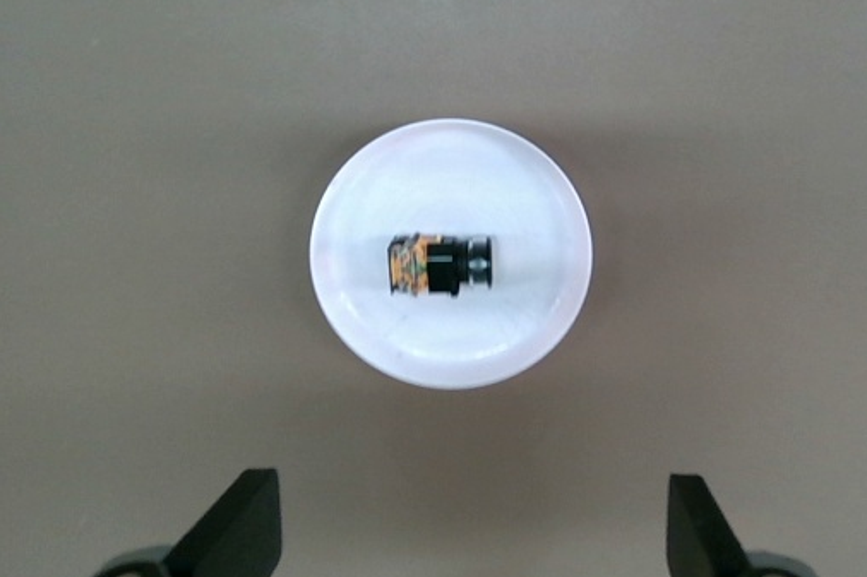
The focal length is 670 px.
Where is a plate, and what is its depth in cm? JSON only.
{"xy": [448, 177], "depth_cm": 43.9}
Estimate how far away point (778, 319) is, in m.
0.49
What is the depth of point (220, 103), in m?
0.42
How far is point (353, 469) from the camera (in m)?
0.49
